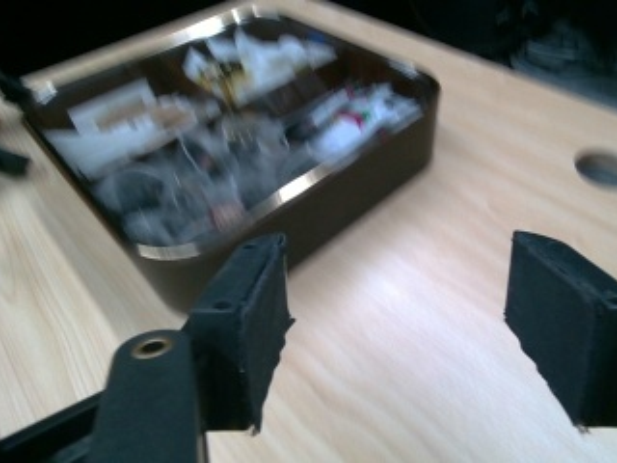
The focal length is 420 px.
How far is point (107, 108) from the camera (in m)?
0.36
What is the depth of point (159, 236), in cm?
24.5
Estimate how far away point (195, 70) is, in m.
0.39
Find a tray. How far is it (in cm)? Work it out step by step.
Position in the image: (243, 136)
Opposite edges: (91, 207), (425, 71)
Apparent size = √((425 - 91)² + (207 - 71)²) = 361 px
Actual size ≈ 25.6 cm
Depth = focal length × actual size / apparent size = 420 × 25.6 / 361 = 29.8 cm
